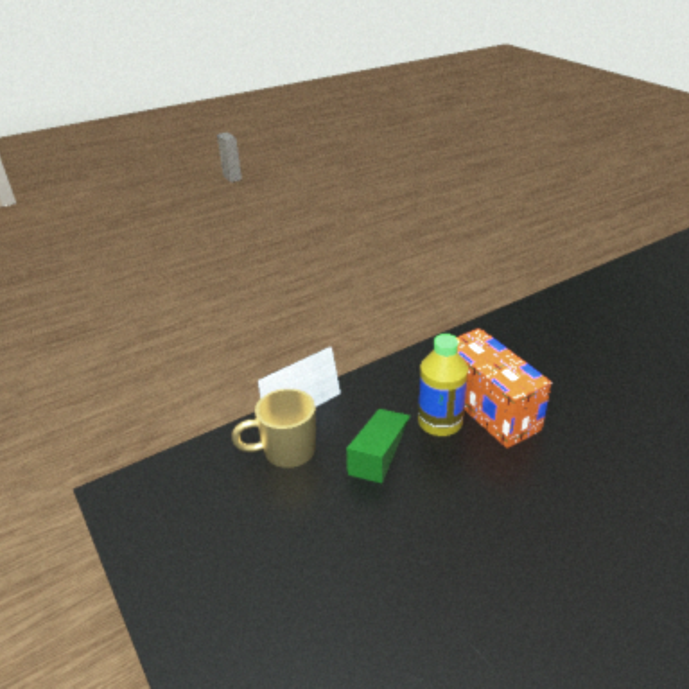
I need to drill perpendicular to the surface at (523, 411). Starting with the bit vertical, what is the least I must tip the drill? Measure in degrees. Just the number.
90

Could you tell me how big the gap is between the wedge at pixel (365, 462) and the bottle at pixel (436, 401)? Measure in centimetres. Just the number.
1.2

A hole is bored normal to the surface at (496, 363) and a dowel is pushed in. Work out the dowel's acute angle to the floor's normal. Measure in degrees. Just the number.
0

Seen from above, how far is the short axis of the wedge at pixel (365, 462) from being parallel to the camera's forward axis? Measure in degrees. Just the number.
70

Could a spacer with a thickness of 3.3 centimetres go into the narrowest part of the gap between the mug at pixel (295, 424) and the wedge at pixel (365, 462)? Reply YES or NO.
YES

